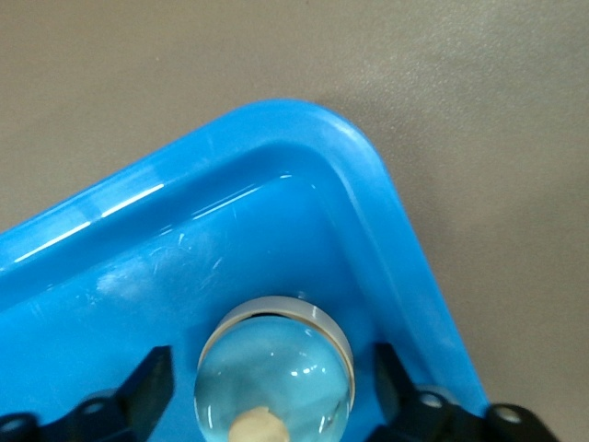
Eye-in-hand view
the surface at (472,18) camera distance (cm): 13
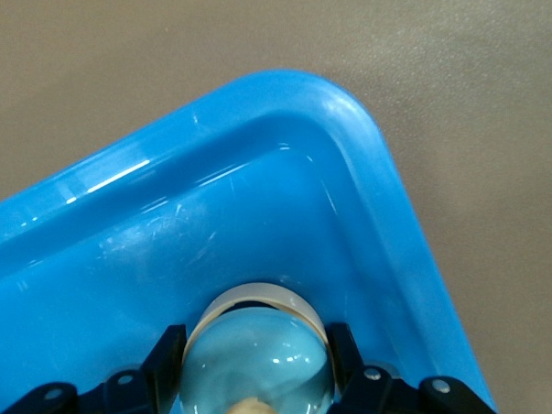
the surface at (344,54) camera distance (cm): 14
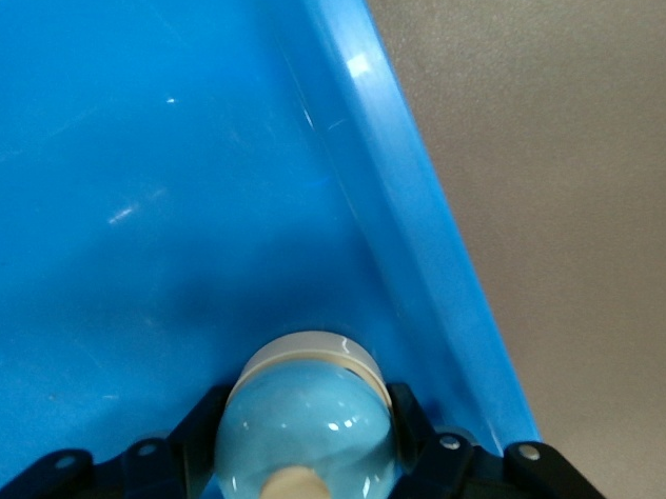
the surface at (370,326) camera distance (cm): 14
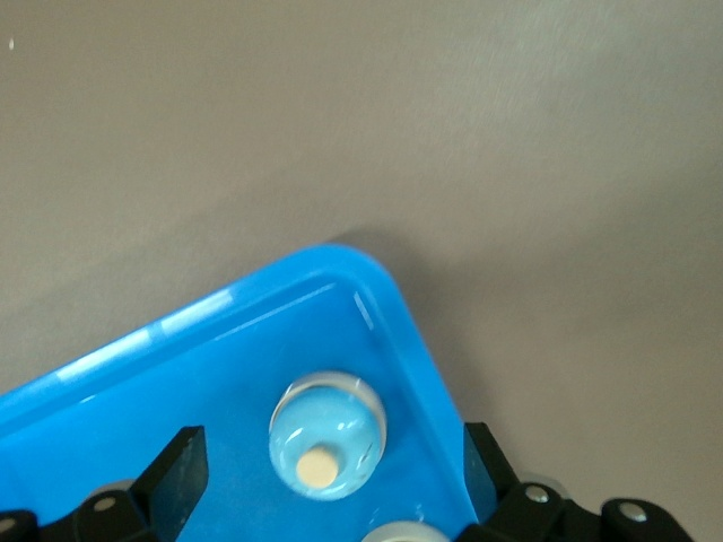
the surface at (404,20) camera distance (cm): 21
